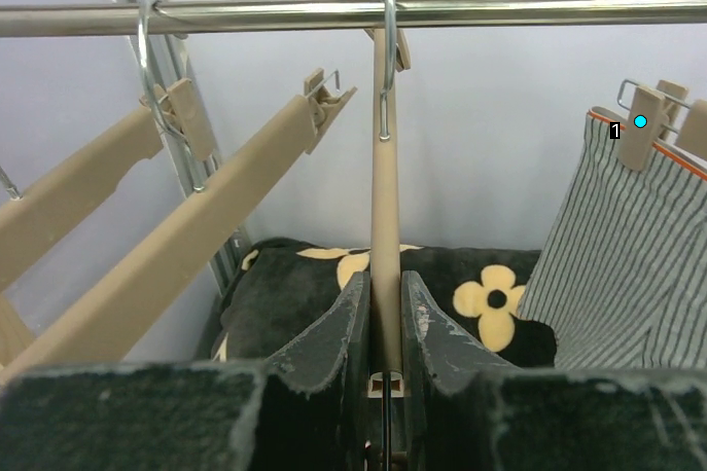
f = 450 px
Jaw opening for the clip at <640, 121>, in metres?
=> 0.018 metres
